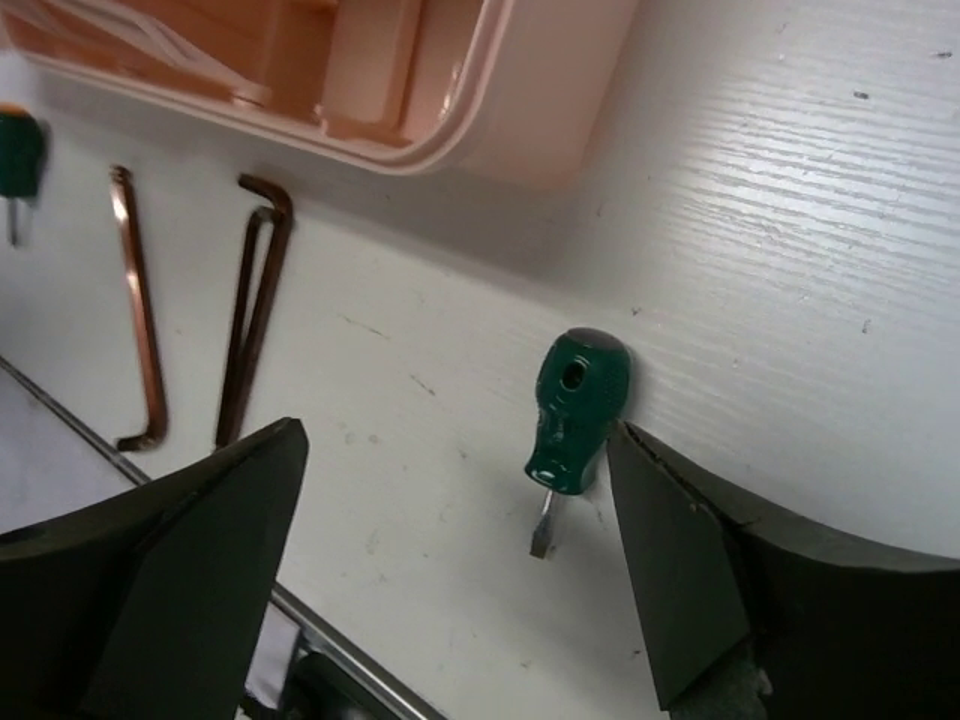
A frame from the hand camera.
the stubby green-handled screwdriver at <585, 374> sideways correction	Right 42 millimeters.
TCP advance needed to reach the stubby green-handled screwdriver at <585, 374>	44 millimeters.
